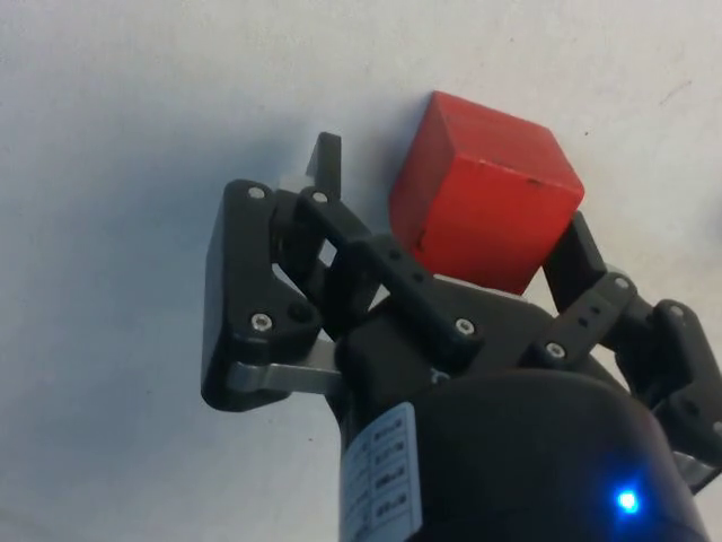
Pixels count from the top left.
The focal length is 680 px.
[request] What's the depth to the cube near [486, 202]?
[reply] 22.9 centimeters
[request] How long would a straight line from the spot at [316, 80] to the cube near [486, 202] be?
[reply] 8.0 centimeters
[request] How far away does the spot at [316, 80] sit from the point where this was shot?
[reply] 25.5 centimeters
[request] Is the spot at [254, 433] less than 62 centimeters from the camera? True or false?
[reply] true
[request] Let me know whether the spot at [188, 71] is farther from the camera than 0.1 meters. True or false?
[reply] true
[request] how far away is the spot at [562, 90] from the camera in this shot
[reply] 26.1 centimeters
